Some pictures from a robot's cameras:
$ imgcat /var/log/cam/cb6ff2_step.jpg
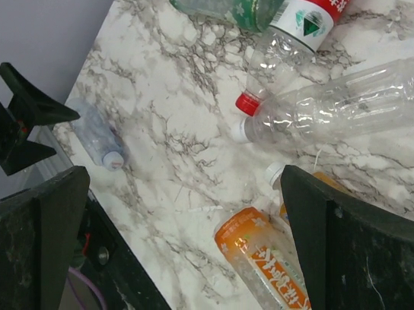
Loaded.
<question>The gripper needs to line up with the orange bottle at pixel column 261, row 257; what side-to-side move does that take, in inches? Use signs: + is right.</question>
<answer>2.9</answer>
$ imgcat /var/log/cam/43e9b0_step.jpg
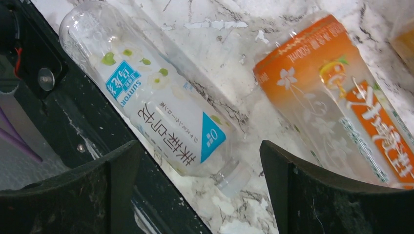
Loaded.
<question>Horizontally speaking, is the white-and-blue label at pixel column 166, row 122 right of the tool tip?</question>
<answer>No</answer>
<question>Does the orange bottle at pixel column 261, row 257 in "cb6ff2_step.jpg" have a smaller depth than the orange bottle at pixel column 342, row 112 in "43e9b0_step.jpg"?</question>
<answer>No</answer>
